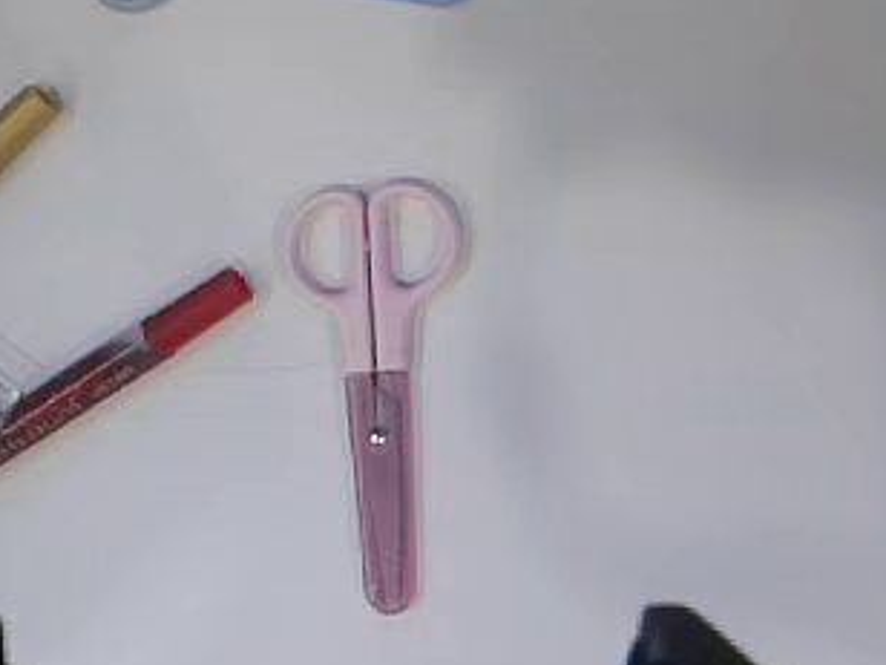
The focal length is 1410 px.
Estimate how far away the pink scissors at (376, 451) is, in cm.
40.6
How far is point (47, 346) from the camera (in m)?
0.45
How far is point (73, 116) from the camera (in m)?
0.45
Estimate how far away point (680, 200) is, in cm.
38.4
